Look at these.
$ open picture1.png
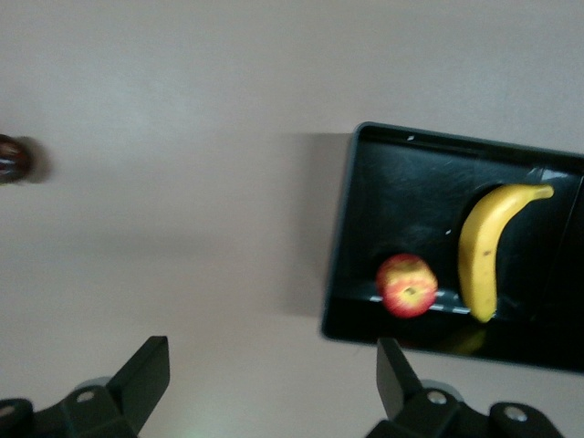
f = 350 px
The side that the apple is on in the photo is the right.
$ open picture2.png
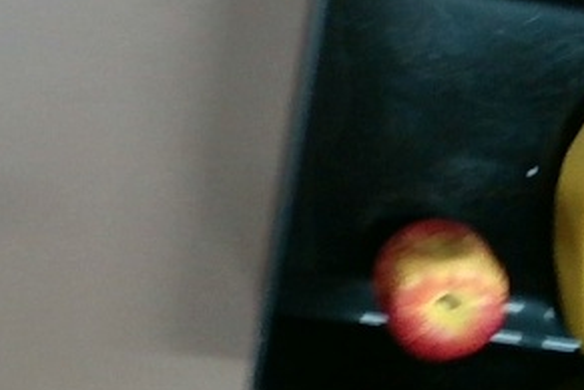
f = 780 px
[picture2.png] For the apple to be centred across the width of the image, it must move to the left.
